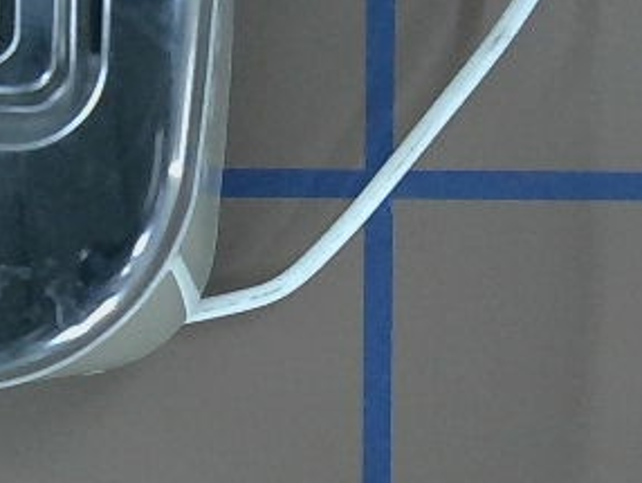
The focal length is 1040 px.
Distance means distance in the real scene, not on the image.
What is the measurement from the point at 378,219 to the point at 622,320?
0.304 ft

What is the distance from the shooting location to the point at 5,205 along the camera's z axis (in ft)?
0.577

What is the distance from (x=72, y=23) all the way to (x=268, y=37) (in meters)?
0.193

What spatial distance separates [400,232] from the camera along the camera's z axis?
1.202 ft

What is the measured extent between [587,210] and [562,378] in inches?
2.34

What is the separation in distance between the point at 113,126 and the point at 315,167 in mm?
190

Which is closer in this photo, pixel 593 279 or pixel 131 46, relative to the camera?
pixel 131 46

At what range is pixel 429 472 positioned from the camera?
35.9cm

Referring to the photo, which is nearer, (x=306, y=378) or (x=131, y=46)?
(x=131, y=46)

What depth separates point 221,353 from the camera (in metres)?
0.358

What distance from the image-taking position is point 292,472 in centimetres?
35.5

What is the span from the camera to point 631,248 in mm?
372

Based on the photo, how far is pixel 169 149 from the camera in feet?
0.593

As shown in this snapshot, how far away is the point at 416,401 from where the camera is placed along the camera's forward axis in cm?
36.1

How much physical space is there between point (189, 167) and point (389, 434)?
0.199 m

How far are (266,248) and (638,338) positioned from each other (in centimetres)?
13.4

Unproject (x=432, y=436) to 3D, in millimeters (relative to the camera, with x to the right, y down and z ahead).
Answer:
(39, 68, 360)

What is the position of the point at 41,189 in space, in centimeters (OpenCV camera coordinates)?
(-4.7, -0.9, 17.7)

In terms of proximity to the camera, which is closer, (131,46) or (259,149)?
(131,46)

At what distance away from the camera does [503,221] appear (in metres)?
0.370

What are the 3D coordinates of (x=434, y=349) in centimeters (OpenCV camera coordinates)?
(3.9, 3.8, 36.3)
